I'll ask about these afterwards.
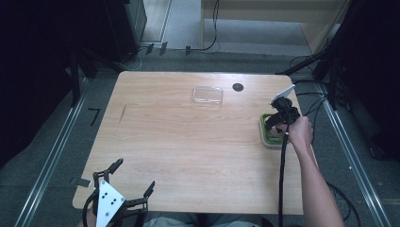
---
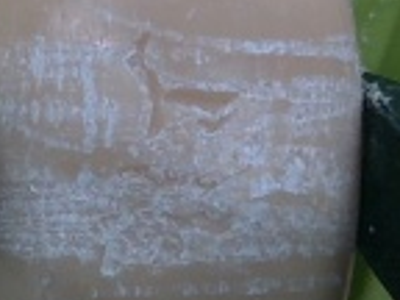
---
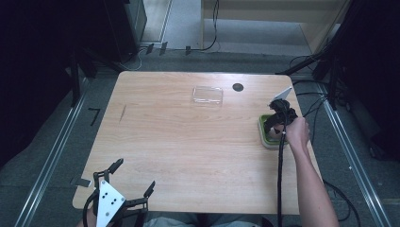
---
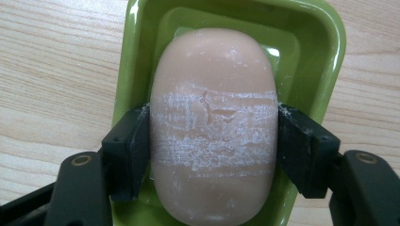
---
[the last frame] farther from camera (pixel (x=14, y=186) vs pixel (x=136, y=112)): pixel (x=14, y=186)
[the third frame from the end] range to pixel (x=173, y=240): 0.077 m
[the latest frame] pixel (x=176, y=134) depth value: 0.078 m
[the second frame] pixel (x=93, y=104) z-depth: 0.072 m
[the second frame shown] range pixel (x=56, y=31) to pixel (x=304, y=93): 0.032 m
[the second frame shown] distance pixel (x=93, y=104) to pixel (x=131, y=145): 0.007 m
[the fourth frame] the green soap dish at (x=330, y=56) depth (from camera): 0.091 m
